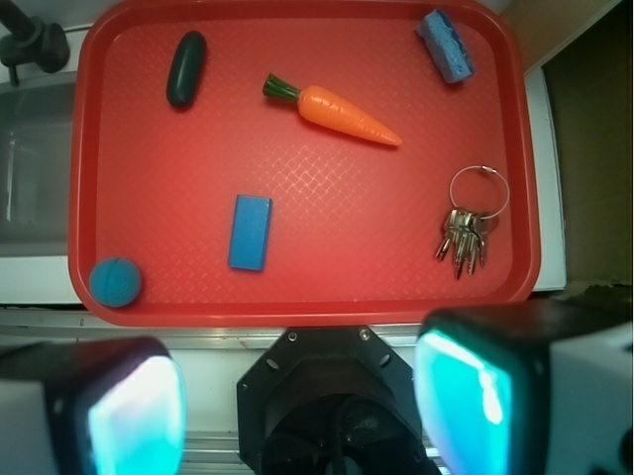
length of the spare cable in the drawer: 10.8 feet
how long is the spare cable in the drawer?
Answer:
the spare cable is 10.8 feet long.
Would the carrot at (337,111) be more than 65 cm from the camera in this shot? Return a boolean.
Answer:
False
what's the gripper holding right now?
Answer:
nothing, it's empty
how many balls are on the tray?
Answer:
there's one ball on the tray.
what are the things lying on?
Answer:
a red plastic tray
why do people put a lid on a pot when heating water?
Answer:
a lid keeps the heat in so the water boils faster.
